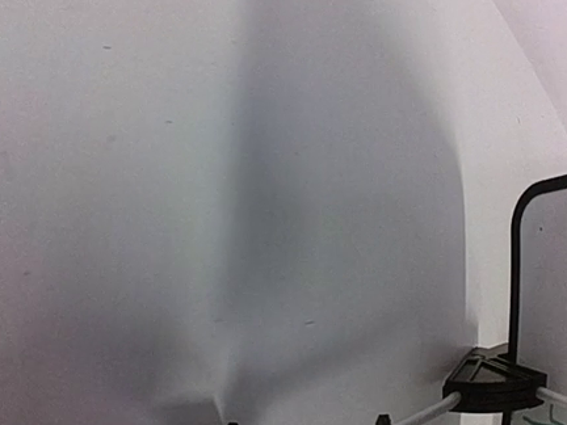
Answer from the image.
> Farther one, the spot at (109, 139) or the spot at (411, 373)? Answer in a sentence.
Of the spot at (109, 139) and the spot at (411, 373), the more distant from the viewpoint is the spot at (411, 373).
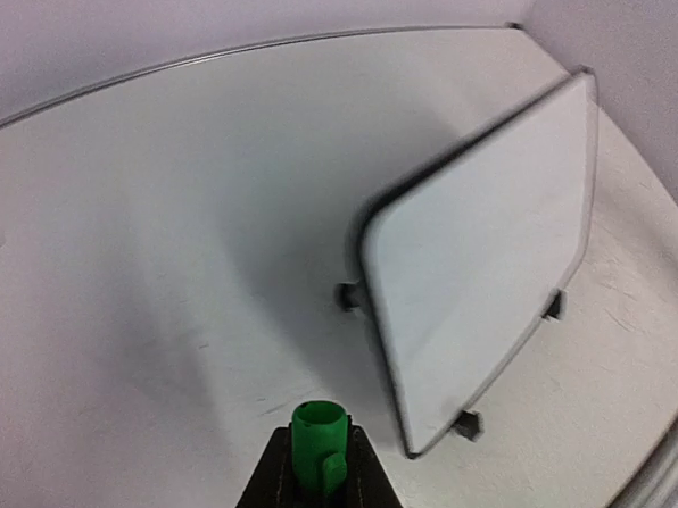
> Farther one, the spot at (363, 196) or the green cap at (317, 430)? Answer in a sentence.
Of the spot at (363, 196) and the green cap at (317, 430), the more distant from the viewpoint is the spot at (363, 196).
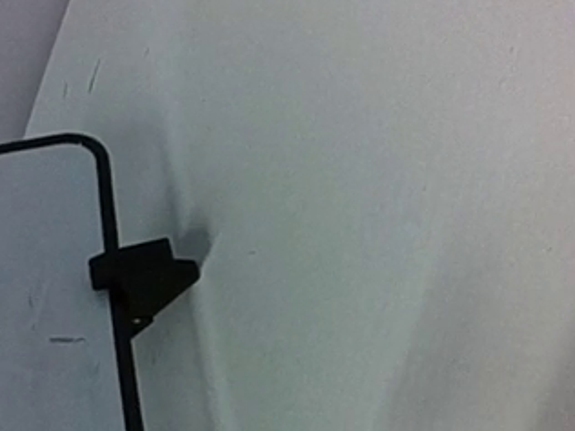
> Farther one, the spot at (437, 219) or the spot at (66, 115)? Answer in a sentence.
Of the spot at (437, 219) and the spot at (66, 115), the more distant from the viewpoint is the spot at (66, 115).
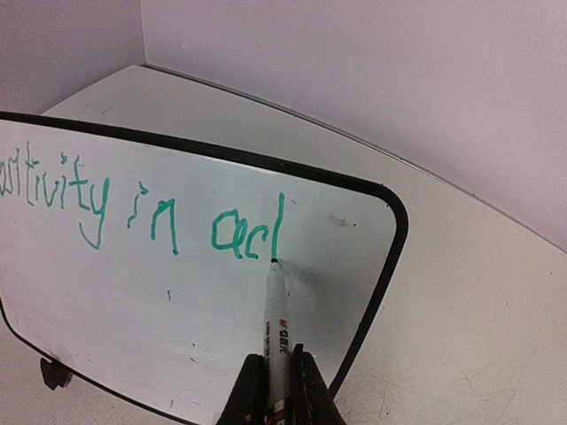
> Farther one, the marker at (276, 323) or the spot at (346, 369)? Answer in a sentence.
Of the marker at (276, 323) and the spot at (346, 369), the more distant from the viewpoint is the spot at (346, 369).
